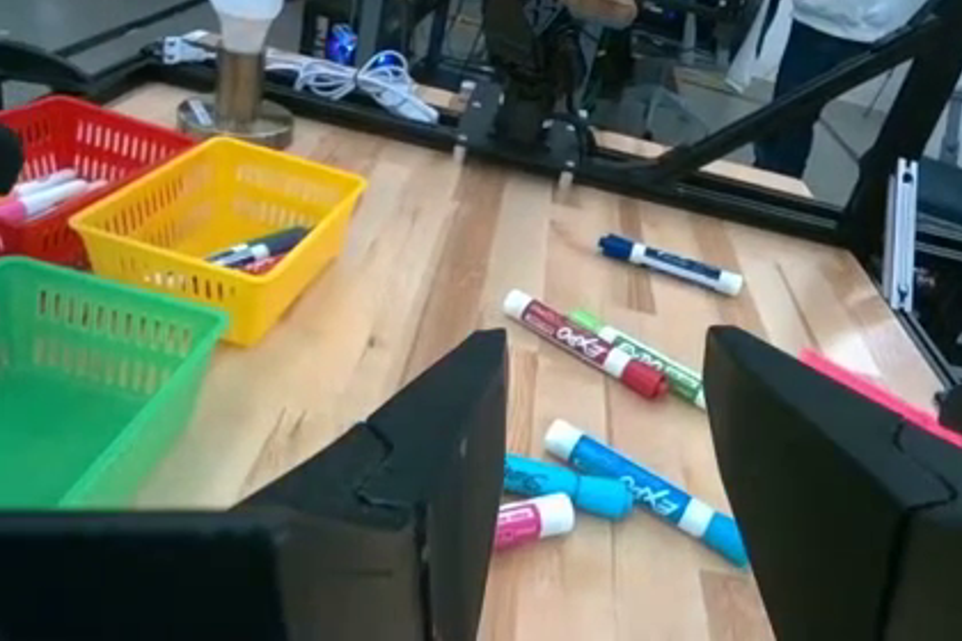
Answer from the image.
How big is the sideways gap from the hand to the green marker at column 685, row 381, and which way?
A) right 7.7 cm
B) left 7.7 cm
A
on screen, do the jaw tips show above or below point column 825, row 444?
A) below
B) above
B
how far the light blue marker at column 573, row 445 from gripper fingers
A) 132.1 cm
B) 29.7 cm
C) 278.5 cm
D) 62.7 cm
B
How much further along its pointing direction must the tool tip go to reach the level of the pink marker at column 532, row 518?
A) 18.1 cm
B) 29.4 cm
A
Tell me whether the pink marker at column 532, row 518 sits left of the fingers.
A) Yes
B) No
A
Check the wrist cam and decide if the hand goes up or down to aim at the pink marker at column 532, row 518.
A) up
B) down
B
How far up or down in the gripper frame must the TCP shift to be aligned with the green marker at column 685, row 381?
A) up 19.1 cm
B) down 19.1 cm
B
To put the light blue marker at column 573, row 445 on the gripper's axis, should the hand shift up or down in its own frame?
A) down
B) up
A
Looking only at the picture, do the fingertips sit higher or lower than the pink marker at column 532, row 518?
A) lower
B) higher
B
